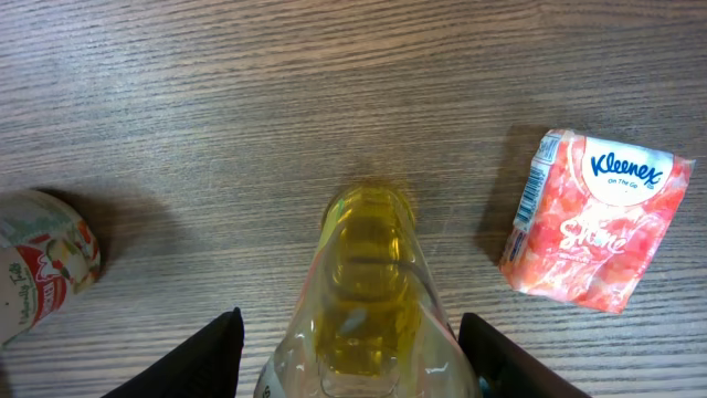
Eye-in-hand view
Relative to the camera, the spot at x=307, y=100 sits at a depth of 17 cm.
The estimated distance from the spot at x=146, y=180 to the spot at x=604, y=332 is 26 cm.
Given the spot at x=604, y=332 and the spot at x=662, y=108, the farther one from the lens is the spot at x=604, y=332.
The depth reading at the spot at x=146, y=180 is 18 cm.
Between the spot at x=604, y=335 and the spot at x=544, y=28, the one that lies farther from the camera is the spot at x=604, y=335.
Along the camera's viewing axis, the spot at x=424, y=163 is 17 cm out.
